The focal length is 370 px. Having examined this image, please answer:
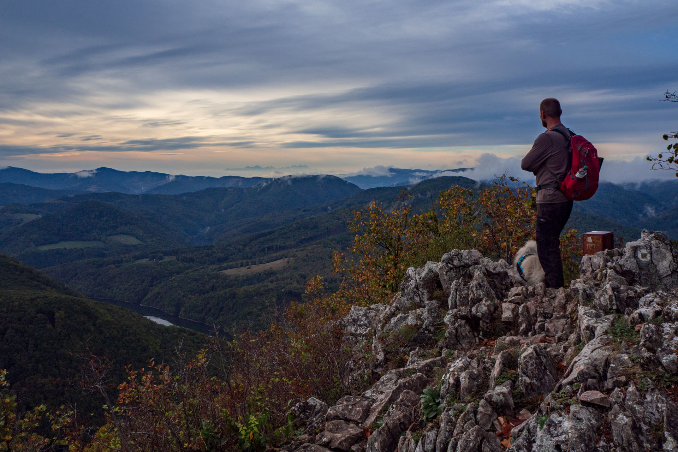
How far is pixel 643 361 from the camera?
4305 millimetres

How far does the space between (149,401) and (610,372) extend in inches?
358

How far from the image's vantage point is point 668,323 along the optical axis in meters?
4.68

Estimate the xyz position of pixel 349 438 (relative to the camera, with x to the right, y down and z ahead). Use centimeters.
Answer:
(17, 351, 612)

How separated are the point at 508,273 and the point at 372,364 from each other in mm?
4191

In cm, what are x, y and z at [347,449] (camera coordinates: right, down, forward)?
(14, 364, 604)

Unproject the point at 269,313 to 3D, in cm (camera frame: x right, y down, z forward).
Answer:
(-292, 366, 1559)

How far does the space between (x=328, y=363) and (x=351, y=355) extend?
96 cm

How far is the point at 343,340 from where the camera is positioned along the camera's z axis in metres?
11.7

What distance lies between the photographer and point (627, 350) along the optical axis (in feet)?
15.1

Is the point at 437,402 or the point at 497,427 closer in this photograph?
the point at 497,427

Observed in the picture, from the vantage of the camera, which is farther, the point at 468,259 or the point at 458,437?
the point at 468,259

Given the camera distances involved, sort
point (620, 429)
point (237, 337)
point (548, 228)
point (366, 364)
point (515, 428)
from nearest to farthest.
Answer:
point (620, 429)
point (515, 428)
point (548, 228)
point (366, 364)
point (237, 337)

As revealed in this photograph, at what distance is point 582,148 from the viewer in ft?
23.2

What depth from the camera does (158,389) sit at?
31.8 ft

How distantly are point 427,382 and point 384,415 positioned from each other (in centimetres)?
111

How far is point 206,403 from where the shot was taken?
25.0 ft

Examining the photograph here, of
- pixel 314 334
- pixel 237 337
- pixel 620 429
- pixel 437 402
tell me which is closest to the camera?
pixel 620 429

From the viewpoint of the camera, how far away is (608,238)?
29.0 feet

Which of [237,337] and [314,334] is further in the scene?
[237,337]

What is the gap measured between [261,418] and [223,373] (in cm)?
180

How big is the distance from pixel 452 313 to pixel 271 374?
4.88 meters

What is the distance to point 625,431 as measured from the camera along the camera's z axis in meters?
3.68
